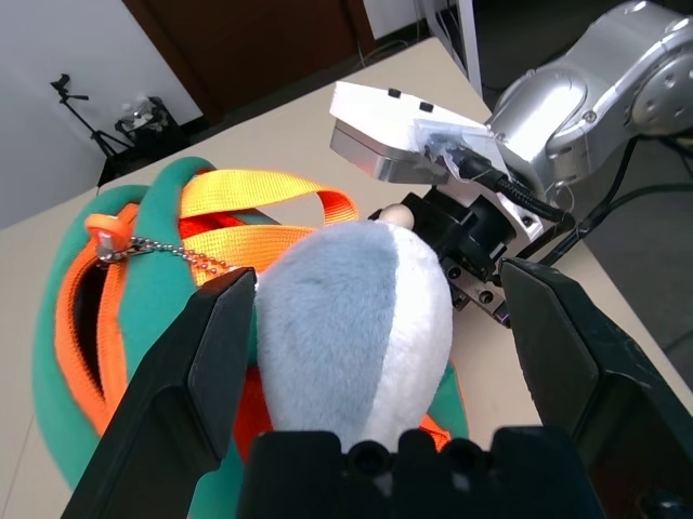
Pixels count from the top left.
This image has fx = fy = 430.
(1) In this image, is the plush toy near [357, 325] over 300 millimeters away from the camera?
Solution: No
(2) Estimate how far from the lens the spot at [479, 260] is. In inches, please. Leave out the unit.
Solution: 8.1
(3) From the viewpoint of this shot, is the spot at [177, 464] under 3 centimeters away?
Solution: No
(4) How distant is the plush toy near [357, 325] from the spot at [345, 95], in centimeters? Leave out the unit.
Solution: 10.2
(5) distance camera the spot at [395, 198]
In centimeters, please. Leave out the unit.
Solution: 48.8
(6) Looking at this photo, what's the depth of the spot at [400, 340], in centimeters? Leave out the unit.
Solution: 12.8
